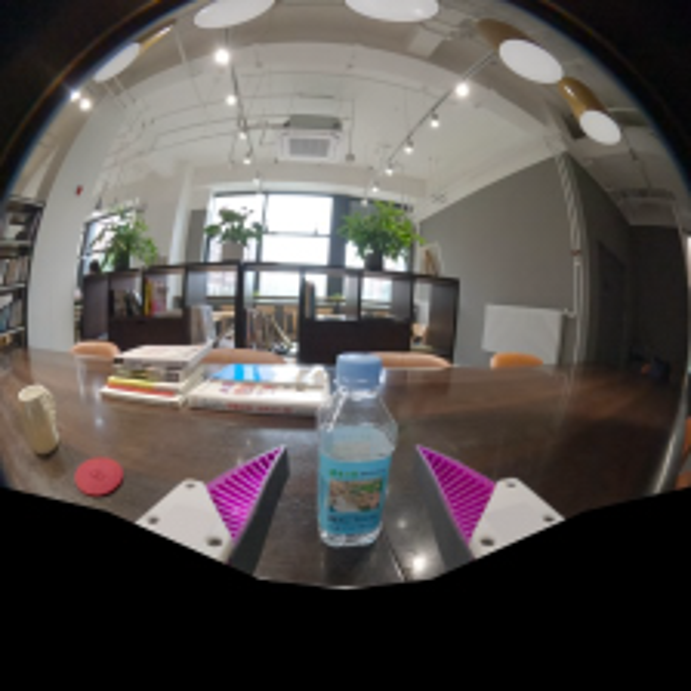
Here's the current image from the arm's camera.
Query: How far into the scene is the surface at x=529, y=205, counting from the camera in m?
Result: 2.6
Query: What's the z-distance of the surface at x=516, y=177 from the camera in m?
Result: 2.7
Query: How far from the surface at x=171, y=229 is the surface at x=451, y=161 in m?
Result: 6.1
